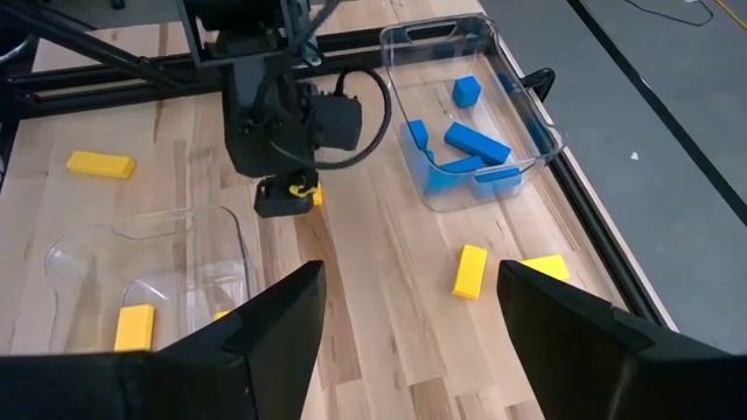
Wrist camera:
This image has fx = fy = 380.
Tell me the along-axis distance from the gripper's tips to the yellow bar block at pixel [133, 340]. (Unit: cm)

21.8

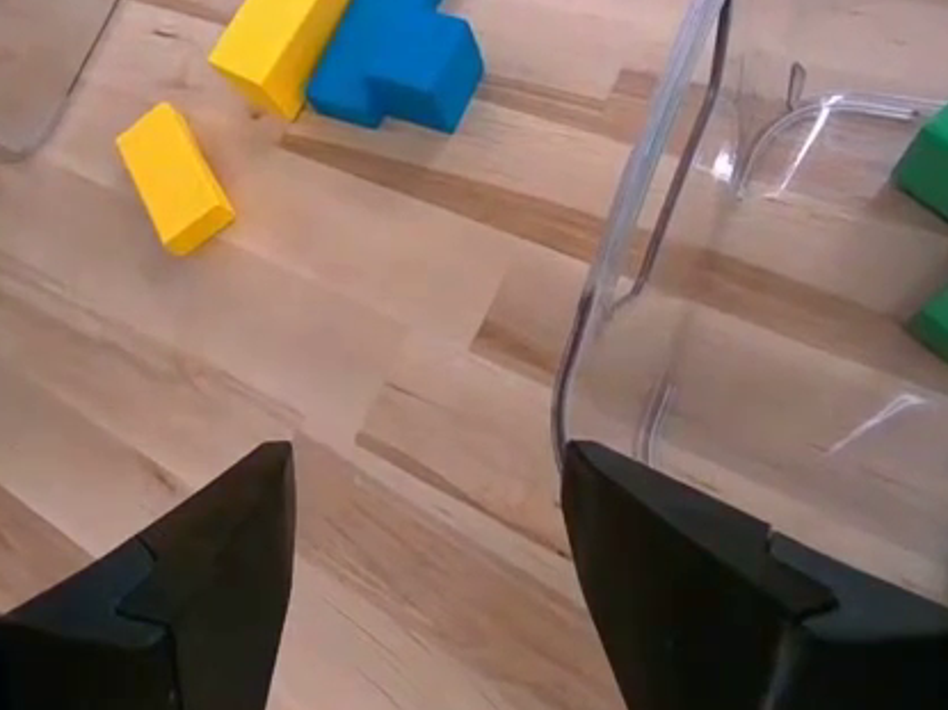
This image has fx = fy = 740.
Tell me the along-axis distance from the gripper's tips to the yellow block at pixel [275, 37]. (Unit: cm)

20.8

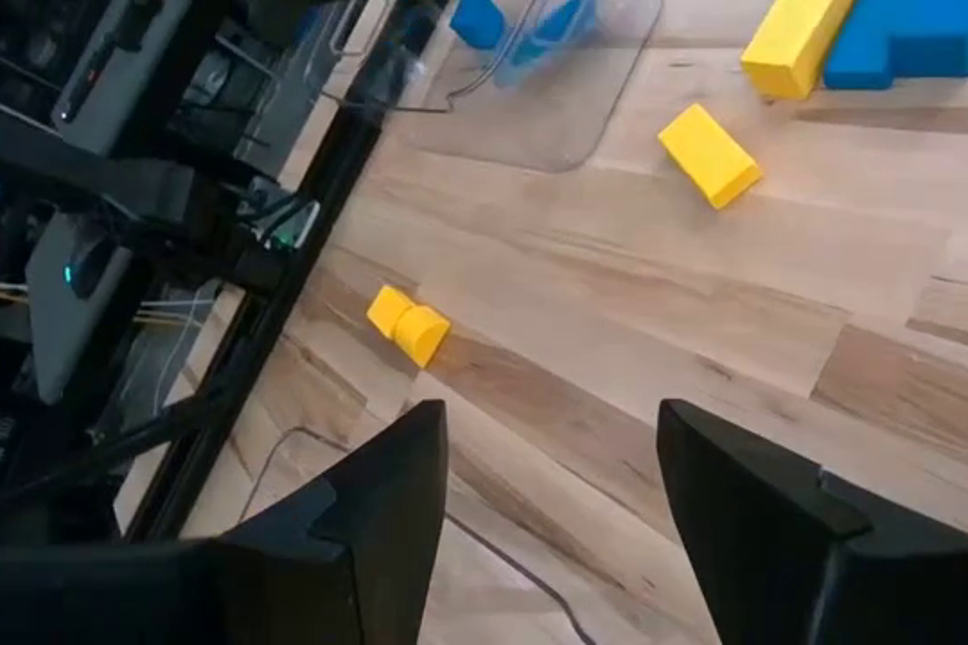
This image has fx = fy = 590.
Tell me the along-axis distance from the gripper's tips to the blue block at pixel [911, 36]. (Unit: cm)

18.7

